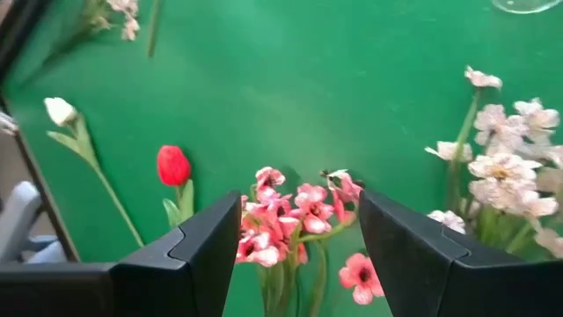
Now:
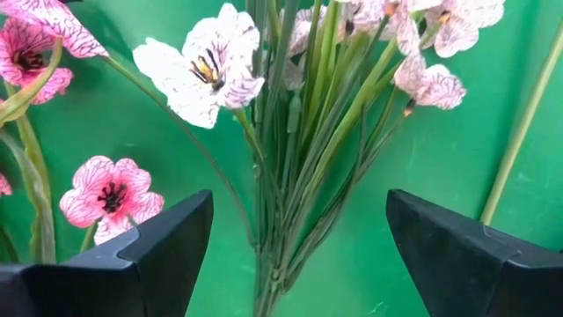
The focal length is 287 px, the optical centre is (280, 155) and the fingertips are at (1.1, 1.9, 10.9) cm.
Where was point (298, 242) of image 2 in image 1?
out of view
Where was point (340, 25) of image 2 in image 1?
[498, 211]
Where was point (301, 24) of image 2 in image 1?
[473, 205]
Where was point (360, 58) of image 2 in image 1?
[511, 227]
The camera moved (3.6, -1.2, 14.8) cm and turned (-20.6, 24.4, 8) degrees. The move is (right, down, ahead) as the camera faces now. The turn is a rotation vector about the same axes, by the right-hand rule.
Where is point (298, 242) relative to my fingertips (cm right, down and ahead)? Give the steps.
Match in image 1: out of view, so can't triangulate
Depth ≈ 14.9 cm
Right of the camera = (x - centre x) * depth / focal length = (298 - 280) * 14.9 / 287 = 0.9 cm
Down from the camera = (y - centre y) * depth / focal length = (242 - 155) * 14.9 / 287 = 4.5 cm
From the fingertips = (right, down, depth) - fingertips = (0.9, 4.5, 14.9) - (1.1, 1.9, 10.9) = (-0.2, 2.6, 4.0) cm
Is that point where the fingertips would close? no
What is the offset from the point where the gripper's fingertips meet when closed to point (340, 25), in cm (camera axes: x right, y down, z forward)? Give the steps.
Match in image 1: (498, 211)
Lens distortion: small
Corrected for the turn = (498, 211) rotated by (20.6, -24.4, -8) degrees = (344, 87)
Parallax in y = 87 - 25 = 62 px
Pixels from centre = 87 - 155 = -68 px
Depth = (focal length * move down - pixels from centre * move ahead) / parallax = (287 * (-1.2) - (-68) * 14.8) / 62 = (-344.4 - (-1006.4)) / 62 = 662 / 62 = 10.7 cm
Right of the camera = (x - centre x) * depth / focal length = (340 - 280) * 10.7 / 287 = 2.2 cm
Down from the camera = (y - centre y) * depth / focal length = (25 - 155) * 10.7 / 287 = -4.8 cm
From the fingertips = (right, down, depth) - fingertips = (2.2, -4.8, 10.7) - (1.1, 1.9, 10.9) = (1.1, -6.7, -0.2) cm
Is that point where the fingertips would close? no
